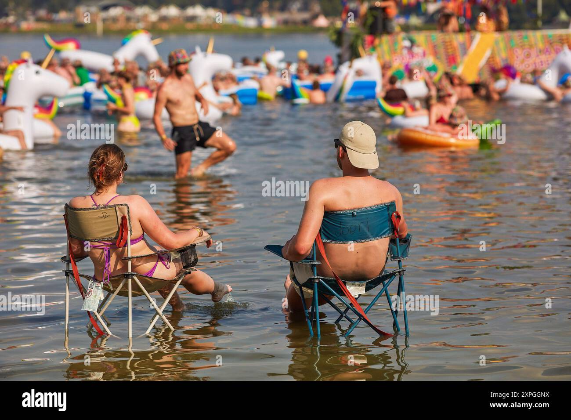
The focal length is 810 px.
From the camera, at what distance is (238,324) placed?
19.4 ft

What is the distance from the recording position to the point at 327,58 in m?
29.0

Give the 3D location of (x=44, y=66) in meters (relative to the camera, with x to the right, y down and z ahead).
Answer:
(-5.52, -3.29, 18.62)

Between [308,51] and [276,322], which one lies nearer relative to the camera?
[276,322]

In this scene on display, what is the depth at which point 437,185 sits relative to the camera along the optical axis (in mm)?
11289

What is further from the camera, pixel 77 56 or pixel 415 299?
pixel 77 56

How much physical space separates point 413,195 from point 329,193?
5.78 meters

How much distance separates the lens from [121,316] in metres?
6.11

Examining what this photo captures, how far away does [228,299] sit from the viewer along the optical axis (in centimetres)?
637

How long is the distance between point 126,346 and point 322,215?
1577mm

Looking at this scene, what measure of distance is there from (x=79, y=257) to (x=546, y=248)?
15.0 feet

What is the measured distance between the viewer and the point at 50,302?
6.44m

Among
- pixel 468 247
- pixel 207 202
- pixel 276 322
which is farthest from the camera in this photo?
pixel 207 202

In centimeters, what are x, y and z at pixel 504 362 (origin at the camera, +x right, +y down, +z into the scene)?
(133, 93, 495)

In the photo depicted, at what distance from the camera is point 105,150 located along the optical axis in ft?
16.7

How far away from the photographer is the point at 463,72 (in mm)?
27984

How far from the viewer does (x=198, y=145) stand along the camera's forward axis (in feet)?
37.7

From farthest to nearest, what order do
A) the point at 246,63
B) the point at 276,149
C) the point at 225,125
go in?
the point at 246,63
the point at 225,125
the point at 276,149

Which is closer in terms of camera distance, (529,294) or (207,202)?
(529,294)

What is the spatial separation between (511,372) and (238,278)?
9.66ft

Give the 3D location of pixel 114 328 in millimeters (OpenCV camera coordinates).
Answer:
(-1214, 845, 5785)

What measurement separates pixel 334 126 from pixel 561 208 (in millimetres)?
10149
